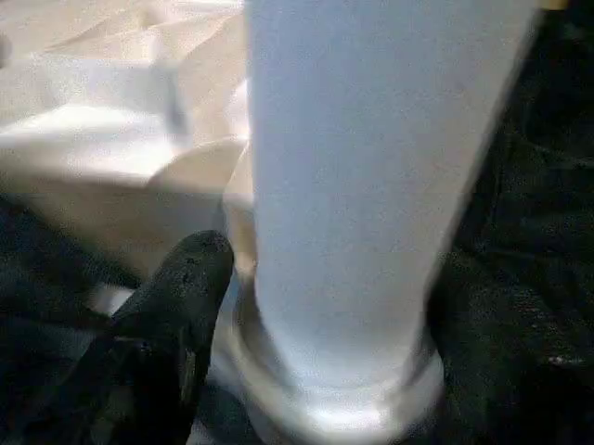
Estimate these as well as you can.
1. How far back from the lens is the surface at (x=19, y=360), in centimetres? Format: JSON
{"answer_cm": 14.0}
2. Please tell me the depth of the surface at (x=44, y=374) as seen from the camera. (in centimetres) Format: JSON
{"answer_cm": 13.6}
3. What distance is there between the surface at (x=44, y=374) and the surface at (x=19, y=360), in centimetres? Format: JSON
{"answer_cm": 1.4}
